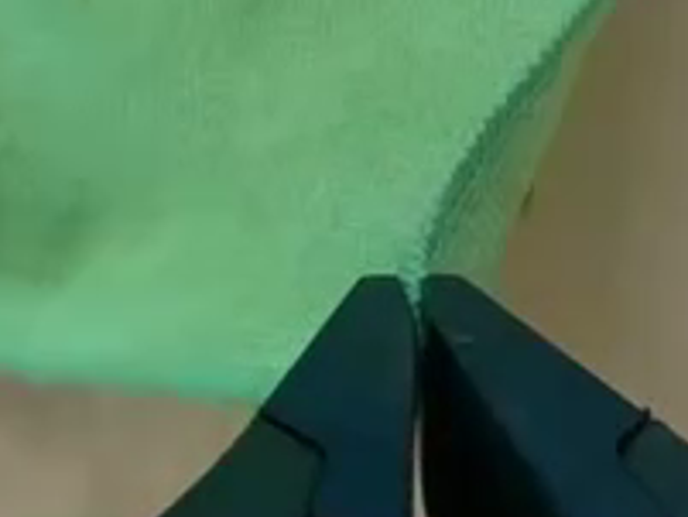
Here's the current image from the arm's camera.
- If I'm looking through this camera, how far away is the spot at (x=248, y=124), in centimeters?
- 22 cm
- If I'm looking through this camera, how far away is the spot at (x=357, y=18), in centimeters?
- 22 cm
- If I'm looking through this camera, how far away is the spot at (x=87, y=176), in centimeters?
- 23 cm
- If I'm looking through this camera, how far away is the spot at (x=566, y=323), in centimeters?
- 19 cm
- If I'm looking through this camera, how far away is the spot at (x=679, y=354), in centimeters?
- 19 cm
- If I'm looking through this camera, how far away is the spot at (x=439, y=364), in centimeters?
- 9 cm
